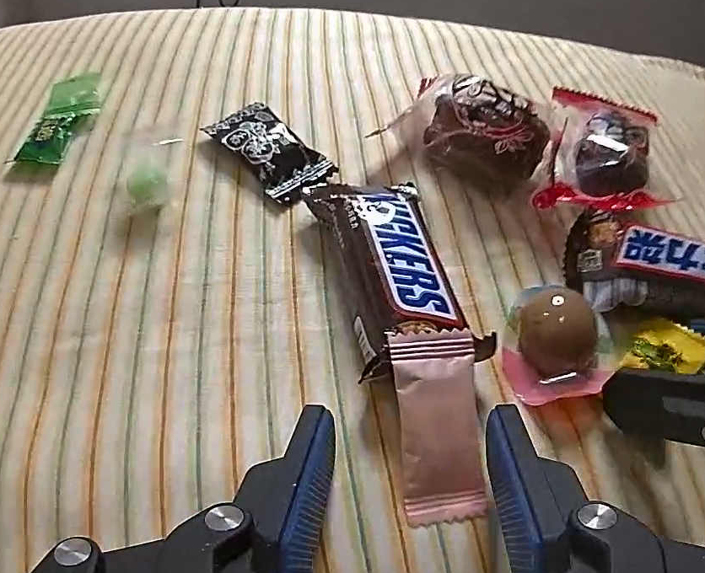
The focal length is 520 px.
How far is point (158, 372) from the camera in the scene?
0.437 ft

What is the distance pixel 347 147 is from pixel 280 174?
0.113 feet

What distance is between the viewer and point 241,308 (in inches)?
5.88

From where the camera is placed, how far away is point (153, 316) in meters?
0.143

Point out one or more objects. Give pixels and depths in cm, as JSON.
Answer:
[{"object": "snack-strewn striped cloth", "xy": [84, 357], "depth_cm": 13.2}]

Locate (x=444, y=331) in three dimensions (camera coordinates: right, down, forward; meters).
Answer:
(0.024, 0.012, 0.131)

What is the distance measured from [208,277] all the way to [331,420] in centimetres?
6.3

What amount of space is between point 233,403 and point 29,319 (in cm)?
7.0

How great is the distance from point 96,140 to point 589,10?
643mm

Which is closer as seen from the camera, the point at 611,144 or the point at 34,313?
the point at 34,313

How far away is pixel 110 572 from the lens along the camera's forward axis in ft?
0.225

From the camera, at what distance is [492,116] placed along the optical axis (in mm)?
174

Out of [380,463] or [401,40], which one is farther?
[401,40]

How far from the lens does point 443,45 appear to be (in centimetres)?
26.2

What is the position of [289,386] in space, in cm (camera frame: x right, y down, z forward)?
(-1.7, 2.7, 13.6)

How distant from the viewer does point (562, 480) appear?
0.280 ft

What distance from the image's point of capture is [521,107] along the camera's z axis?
174 mm

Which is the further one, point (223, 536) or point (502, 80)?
point (502, 80)
